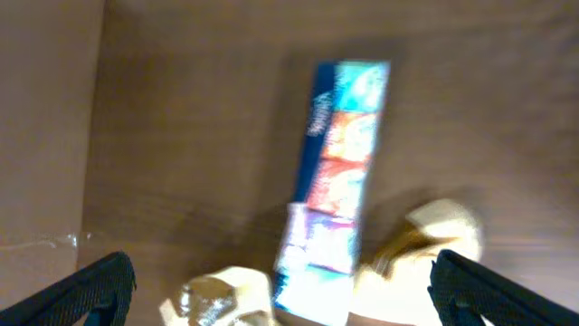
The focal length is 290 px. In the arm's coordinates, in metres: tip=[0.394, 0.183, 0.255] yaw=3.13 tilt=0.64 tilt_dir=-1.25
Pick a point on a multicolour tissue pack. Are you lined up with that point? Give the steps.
Multicolour tissue pack: pixel (318, 252)
Going straight down, the gripper lands at: (337, 227)
Gap right in the picture ≈ -0.020 m
Gap up in the picture ≈ -0.024 m
Picture right, in the arm's axes = (cos(yaw), sin(yaw)) = (cos(3.13), sin(3.13)) = (-1.000, 0.012)
Picture up, in the arm's axes = (-sin(yaw), cos(yaw)) = (-0.012, -1.000)
Move = gap right × picture right + gap up × picture up = -0.020 × (-1.000, 0.012) + (-0.024) × (-0.012, -1.000) = (0.020, 0.024) m
Goal = tip + move = (0.394, 0.183) + (0.020, 0.024) = (0.414, 0.207) m
Distance to move = √(0.020² + 0.024²) = 0.031 m
Lined up (within 0.02 m)? 0.031 ≥ 0.02, so no
